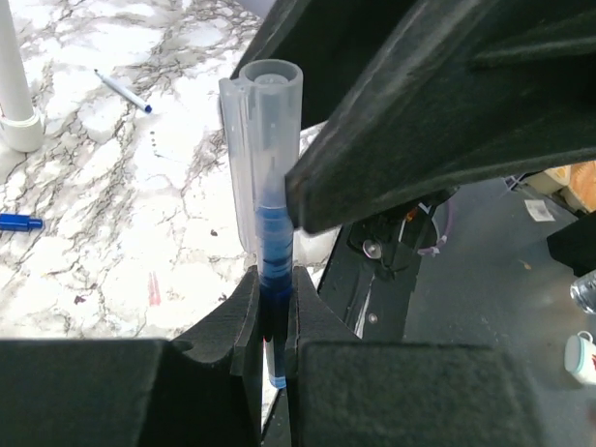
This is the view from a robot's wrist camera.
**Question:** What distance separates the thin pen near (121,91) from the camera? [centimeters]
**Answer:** It's roughly 48.4 cm from the lens.

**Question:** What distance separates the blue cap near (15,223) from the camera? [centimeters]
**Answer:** It's roughly 34.9 cm from the lens.

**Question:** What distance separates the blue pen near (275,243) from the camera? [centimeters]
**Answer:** It's roughly 9.8 cm from the lens.

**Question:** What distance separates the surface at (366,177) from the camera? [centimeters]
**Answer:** It's roughly 6.1 cm from the lens.

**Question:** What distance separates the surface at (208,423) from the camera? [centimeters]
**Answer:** It's roughly 5.5 cm from the lens.

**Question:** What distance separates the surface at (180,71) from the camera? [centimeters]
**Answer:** It's roughly 55.2 cm from the lens.

